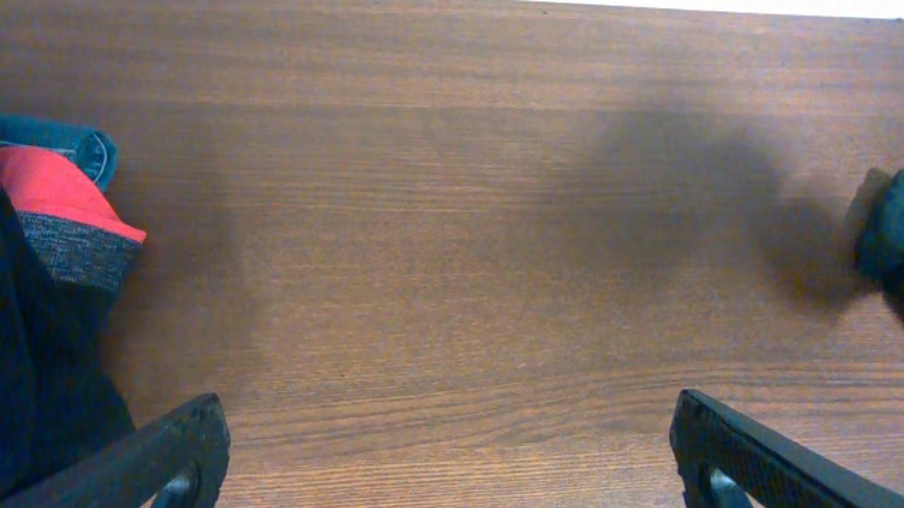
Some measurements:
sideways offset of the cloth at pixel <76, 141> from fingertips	25.4 cm left
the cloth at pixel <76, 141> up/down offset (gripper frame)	0.6 cm up
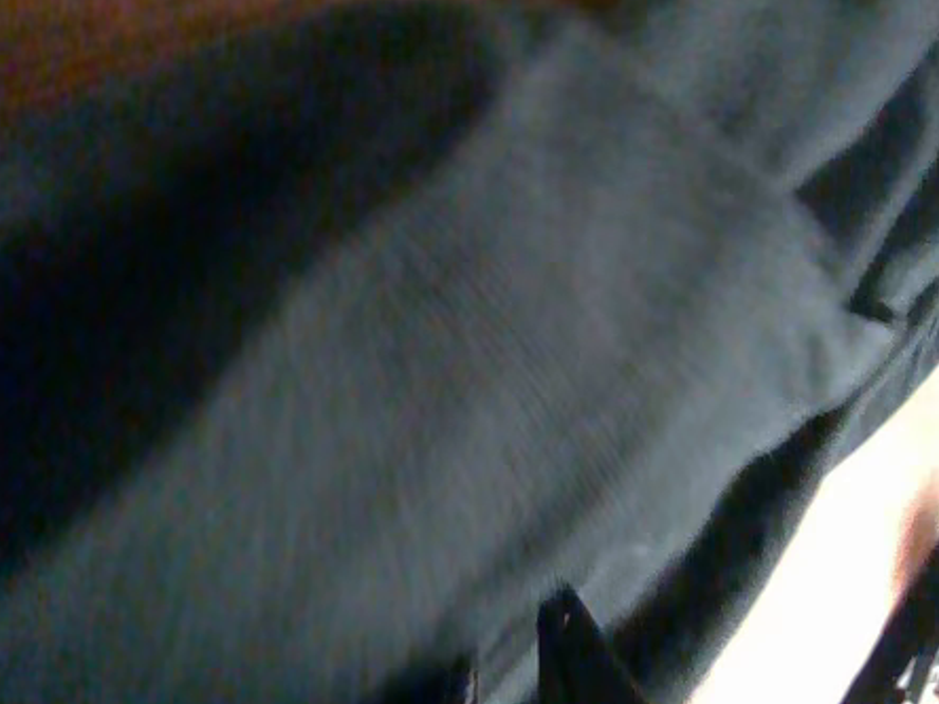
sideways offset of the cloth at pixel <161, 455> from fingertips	3.6 cm left
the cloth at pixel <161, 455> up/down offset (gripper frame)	3.3 cm up
